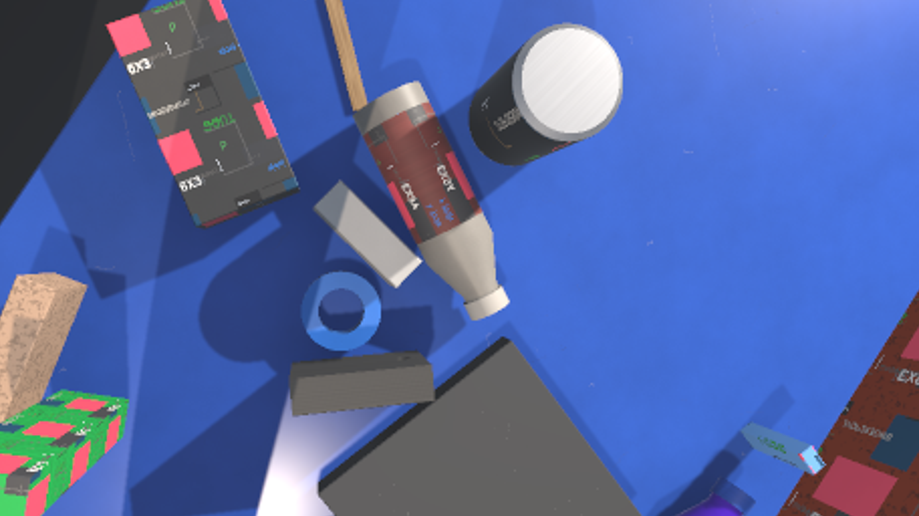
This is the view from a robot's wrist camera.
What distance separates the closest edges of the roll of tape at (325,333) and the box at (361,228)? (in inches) 0.4 inches.
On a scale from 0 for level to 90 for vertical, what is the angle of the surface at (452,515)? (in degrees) 0°.
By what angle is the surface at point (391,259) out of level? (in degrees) 0°.
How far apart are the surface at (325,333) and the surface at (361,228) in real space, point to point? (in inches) 3.1 inches.
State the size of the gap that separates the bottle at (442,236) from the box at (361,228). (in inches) 0.2 inches.
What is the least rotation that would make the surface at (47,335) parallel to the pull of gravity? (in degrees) 1°.
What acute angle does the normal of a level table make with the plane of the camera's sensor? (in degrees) 78°.
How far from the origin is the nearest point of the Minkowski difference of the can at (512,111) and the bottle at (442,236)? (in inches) 0.9 inches.
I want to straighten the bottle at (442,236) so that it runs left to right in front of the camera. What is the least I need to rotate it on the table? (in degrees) 63°.
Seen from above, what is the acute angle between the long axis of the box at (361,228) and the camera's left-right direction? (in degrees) 45°.
